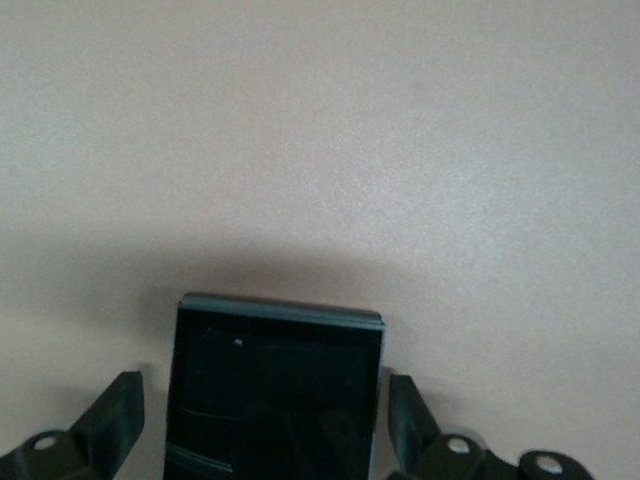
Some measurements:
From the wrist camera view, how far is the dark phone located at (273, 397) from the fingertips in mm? Around 25 mm, I'd say.
